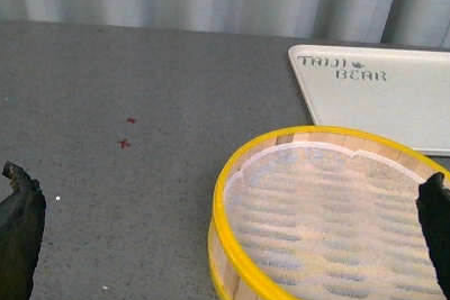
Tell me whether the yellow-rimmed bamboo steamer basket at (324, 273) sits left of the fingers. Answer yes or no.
no
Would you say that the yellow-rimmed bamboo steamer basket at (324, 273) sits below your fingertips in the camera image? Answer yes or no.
Yes.
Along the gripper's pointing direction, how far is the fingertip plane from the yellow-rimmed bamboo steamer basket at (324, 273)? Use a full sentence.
Only counting the approach direction, the yellow-rimmed bamboo steamer basket at (324, 273) is forward of the fingertip plane by 15.1 centimeters.
